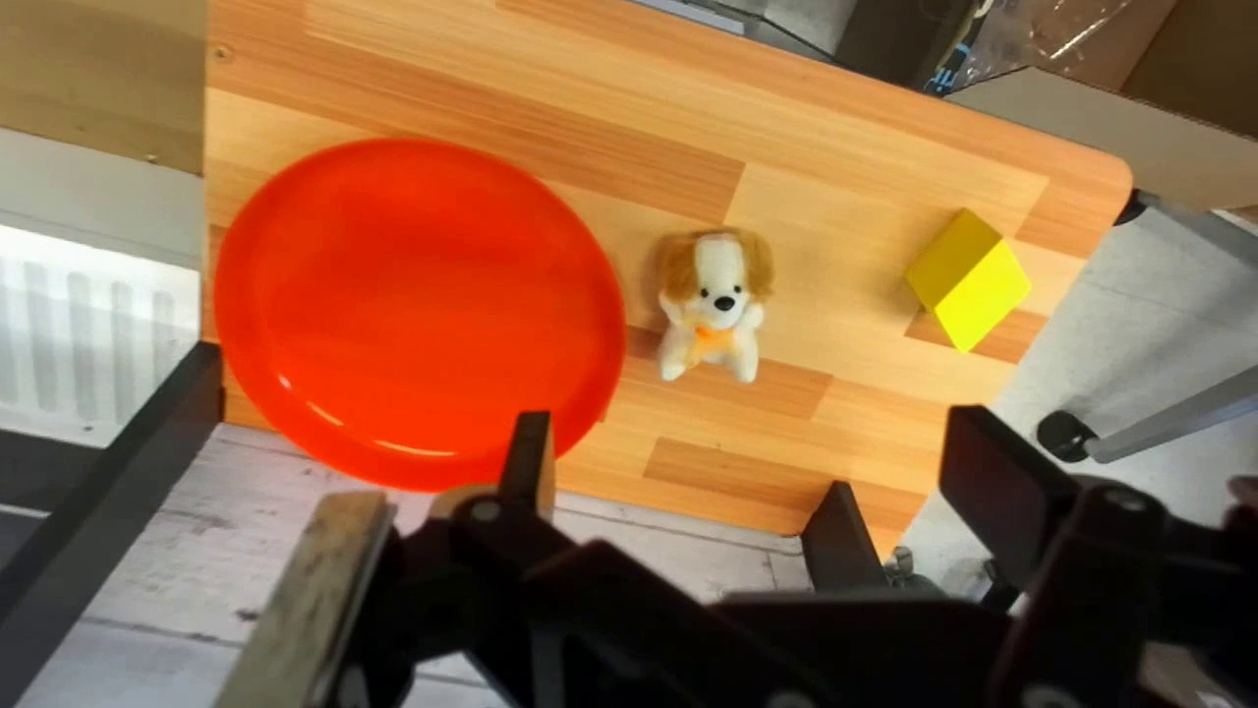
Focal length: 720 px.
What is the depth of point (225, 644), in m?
0.298
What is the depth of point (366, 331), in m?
0.345
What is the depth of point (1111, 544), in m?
0.100
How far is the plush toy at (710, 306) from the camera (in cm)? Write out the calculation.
True size ≈ 6.3 cm
Edge pixels: (709, 363), (712, 229)
Apparent size = sqrt((712 - 709)^2 + (363 - 229)^2) = 134 px
Depth = focal length * true size / apparent size = 720 * 6.3 / 134 = 33.9 cm
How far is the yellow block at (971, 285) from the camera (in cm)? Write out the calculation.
True size ≈ 4.7 cm
Edge pixels: (930, 242), (1004, 319)
Apparent size = sqrt((1004 - 930)^2 + (319 - 242)^2) = 107 px
Depth = focal length * true size / apparent size = 720 * 4.7 / 107 = 31.6 cm
